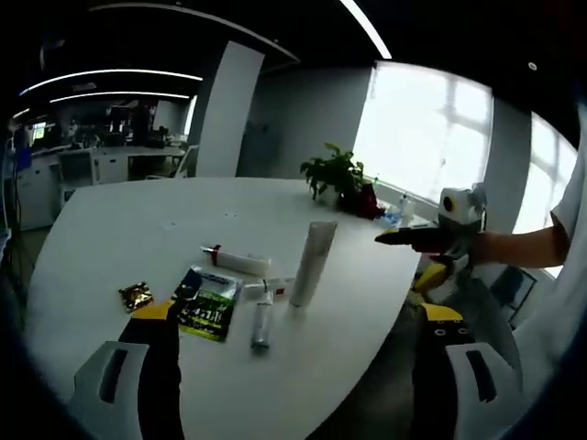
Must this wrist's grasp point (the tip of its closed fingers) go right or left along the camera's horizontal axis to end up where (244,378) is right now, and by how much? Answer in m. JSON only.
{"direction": "left", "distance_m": 0.069}

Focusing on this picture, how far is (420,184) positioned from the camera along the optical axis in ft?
6.65

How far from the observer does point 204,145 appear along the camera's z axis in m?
2.45

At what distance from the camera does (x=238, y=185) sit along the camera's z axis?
42.61 inches

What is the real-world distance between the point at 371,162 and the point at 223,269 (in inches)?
96.48

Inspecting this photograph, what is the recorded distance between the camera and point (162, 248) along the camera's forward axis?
388mm

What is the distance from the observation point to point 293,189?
1.30 metres

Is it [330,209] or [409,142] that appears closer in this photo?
[330,209]

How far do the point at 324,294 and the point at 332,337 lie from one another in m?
0.12

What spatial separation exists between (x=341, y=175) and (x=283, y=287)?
0.80 metres

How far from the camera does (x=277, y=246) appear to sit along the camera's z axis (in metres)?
0.55

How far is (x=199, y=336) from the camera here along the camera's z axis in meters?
0.23

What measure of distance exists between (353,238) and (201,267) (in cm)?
56.5

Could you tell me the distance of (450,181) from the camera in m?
1.76

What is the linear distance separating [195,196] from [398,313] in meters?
0.84

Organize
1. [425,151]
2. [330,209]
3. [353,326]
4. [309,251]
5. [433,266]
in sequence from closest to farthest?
[433,266] < [309,251] < [353,326] < [330,209] < [425,151]

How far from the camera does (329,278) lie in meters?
0.46

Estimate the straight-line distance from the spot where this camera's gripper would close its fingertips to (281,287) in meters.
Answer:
0.25

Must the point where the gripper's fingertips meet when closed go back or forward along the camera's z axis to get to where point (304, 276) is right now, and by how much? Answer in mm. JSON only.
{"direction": "forward", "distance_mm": 164}

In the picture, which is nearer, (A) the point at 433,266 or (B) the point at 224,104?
(A) the point at 433,266

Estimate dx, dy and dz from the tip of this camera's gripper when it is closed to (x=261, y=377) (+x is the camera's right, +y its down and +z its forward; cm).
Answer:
(-4.6, 16.5, 7.3)

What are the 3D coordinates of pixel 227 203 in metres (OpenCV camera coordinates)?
(-0.295, -0.069, 0.774)

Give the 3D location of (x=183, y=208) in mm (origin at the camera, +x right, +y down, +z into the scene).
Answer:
(-416, -40, 625)

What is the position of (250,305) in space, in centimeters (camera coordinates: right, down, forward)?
(-8.5, 15.7, 32.3)

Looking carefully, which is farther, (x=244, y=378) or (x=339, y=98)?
(x=339, y=98)

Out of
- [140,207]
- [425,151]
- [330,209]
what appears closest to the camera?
[140,207]

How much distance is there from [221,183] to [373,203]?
89.6 cm
